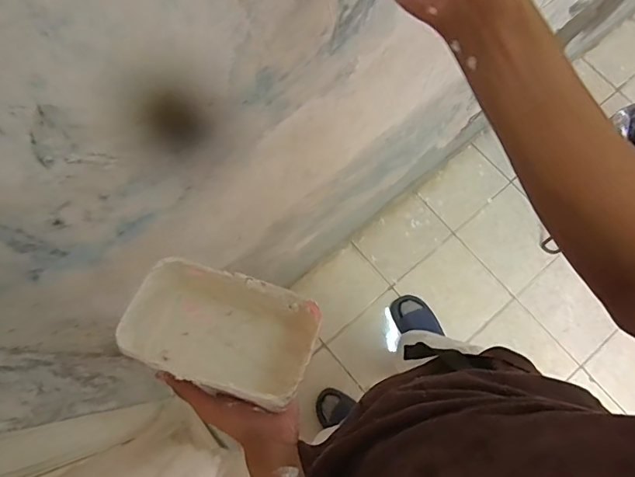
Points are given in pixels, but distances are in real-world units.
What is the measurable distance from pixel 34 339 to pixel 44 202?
29.6 centimetres

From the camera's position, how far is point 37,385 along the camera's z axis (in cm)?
62.1

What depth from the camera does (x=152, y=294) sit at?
0.488m

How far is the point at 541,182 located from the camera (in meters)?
0.362

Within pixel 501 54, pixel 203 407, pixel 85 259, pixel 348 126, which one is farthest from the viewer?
pixel 348 126

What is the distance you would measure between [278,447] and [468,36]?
0.397 meters

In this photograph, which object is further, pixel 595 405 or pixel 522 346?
pixel 522 346

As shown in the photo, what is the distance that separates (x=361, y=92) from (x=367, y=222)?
91.2 cm

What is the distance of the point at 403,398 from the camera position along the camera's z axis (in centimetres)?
48.5

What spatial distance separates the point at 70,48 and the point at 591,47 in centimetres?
197.9

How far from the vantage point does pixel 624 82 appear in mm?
1837

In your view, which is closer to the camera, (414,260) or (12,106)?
(12,106)

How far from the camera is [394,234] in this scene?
64.40 inches

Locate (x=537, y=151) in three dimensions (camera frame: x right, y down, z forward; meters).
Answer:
(0.166, -0.065, 0.349)

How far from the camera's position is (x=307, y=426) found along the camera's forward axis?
143.9 centimetres

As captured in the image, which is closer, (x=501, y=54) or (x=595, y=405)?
(x=501, y=54)

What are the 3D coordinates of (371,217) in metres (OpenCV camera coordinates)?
(0.190, -0.075, 1.634)

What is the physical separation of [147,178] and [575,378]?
4.998 feet

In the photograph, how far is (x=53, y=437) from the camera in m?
0.590

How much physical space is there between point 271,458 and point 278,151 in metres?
0.427

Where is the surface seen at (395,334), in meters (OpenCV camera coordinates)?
(0.256, 0.315, 1.522)

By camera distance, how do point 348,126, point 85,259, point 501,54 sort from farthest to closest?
point 348,126, point 85,259, point 501,54

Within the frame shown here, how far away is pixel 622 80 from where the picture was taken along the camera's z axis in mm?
1837
